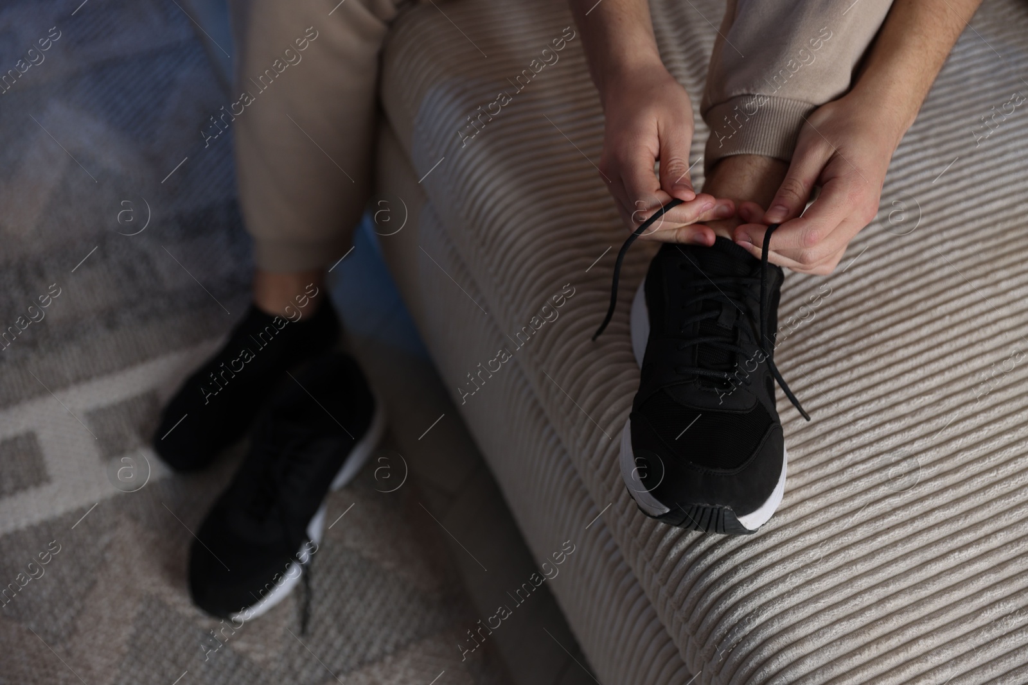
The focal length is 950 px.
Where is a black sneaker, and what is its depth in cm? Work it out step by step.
Pixel: (705, 390)
Edge pixels: (674, 201), (708, 531)
Apparent size = sqrt((708 - 674)^2 + (531 - 201)^2) = 332 px
Actual size ≈ 22.9 cm
Distance from the camera = focal length * actual size / apparent size = 950 * 22.9 / 332 = 65.5 cm
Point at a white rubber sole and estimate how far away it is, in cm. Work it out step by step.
Pixel: (630, 456)
Edge pixels: (632, 300), (750, 530)
Apparent size = sqrt((750 - 632)^2 + (530 - 300)^2) = 259 px
Actual size ≈ 17.6 cm
Distance from the camera = focal length * actual size / apparent size = 950 * 17.6 / 259 = 64.6 cm
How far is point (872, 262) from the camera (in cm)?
76.6
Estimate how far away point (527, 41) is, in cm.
88.4
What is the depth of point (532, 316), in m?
0.755
